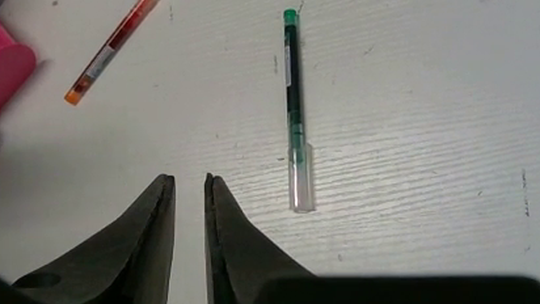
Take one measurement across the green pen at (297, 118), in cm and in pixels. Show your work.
Physical size: about 14.3 cm
Opposite edges: (292, 9), (302, 211)
Apparent size = sqrt((302 - 292)^2 + (211 - 9)^2) = 202 px
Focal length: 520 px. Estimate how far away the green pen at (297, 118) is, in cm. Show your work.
Depth = focal length * physical size / apparent size = 520 * 14.3 / 202 = 36.8 cm
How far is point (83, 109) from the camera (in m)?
0.427
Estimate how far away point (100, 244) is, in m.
0.094
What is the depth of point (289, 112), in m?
0.346
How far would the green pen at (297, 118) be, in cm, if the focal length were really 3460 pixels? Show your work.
Depth = focal length * physical size / apparent size = 3460 * 14.3 / 202 = 244.9 cm
